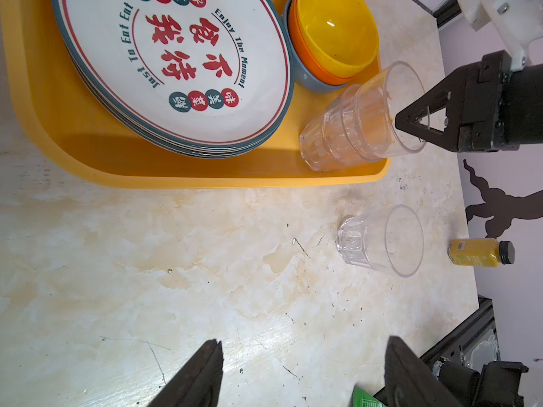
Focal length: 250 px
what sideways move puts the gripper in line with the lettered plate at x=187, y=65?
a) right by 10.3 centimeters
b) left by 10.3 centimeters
b)
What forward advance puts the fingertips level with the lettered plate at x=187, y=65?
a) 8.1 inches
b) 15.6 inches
a)
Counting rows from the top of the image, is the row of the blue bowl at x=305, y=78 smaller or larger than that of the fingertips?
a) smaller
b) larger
a)
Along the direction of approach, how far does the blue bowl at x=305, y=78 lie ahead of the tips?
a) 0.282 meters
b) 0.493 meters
a)
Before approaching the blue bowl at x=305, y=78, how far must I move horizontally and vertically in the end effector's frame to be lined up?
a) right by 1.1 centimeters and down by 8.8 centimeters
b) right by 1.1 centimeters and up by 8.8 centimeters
b)
